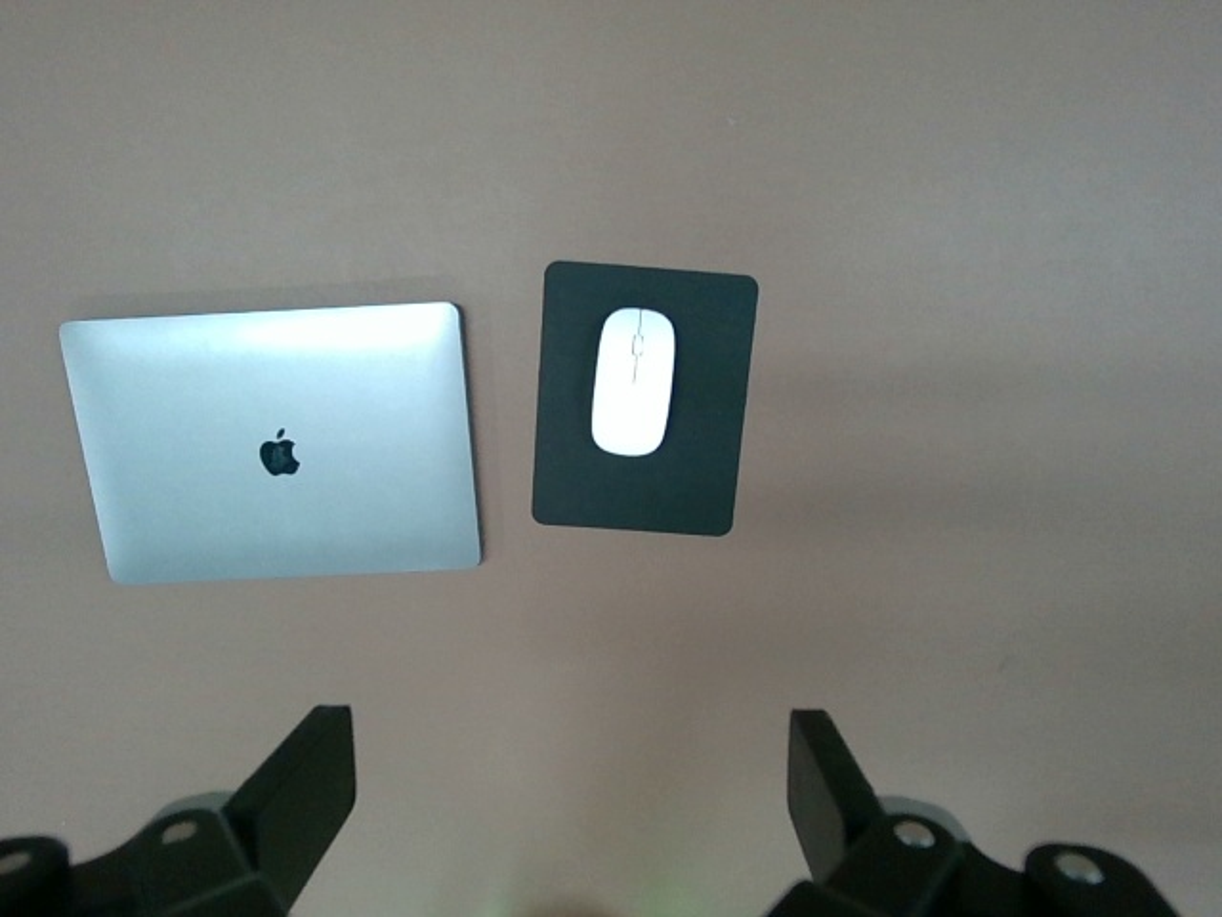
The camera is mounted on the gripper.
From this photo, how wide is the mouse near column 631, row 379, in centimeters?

Approx. 5.8 centimeters.

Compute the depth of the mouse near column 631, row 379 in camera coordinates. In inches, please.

Approx. 22.0 inches.

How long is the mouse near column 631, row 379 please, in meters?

Approx. 0.113 meters.

